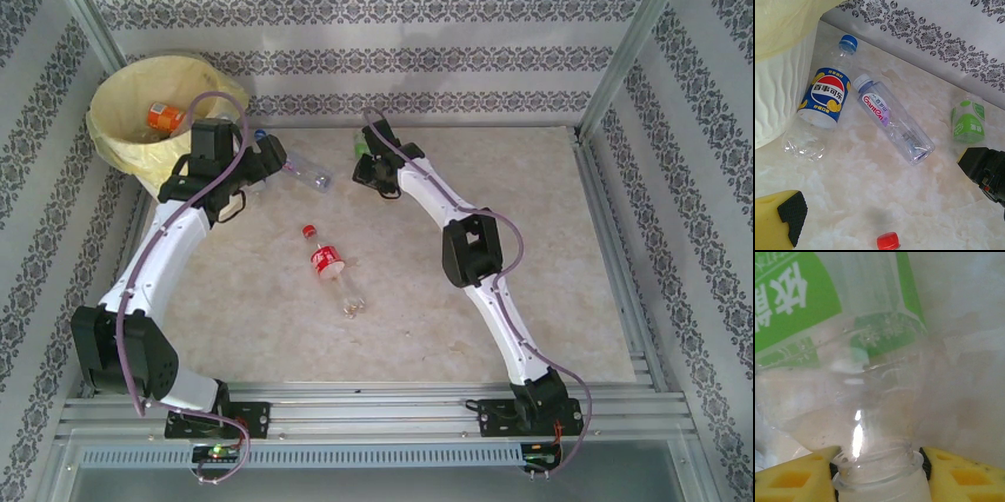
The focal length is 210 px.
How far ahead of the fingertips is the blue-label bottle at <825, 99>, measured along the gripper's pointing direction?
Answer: 21.2 centimetres
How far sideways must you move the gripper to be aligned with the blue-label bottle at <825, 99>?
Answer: left: 11.7 centimetres
